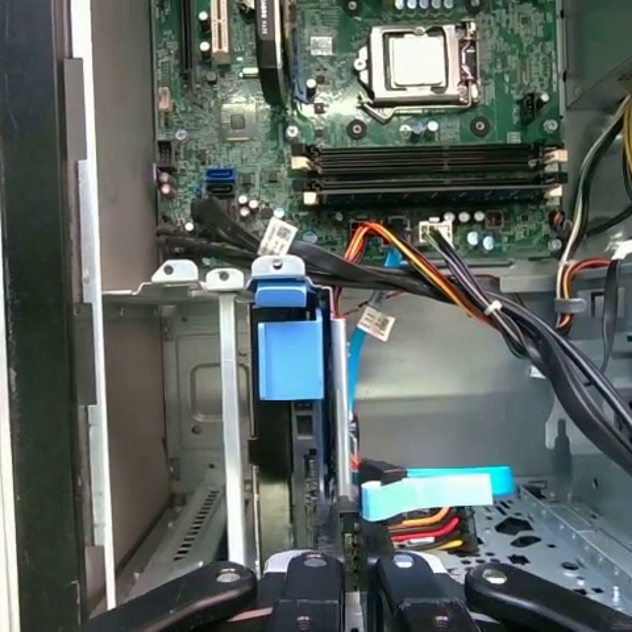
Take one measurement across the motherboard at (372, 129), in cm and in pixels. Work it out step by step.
Real size ~ 24.4 cm
Endpoints: (157, 129), (560, 129)
Size in the image = 560 - 157 = 403 px
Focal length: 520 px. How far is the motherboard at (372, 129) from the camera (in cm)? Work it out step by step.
Depth = focal length * real size / size in the image = 520 * 24.4 / 403 = 31.5 cm
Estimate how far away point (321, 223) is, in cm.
31.3
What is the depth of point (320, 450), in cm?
18.2
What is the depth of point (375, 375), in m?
0.334
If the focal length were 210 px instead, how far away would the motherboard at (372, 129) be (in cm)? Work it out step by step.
Depth = focal length * real size / size in the image = 210 * 24.4 / 403 = 12.7 cm
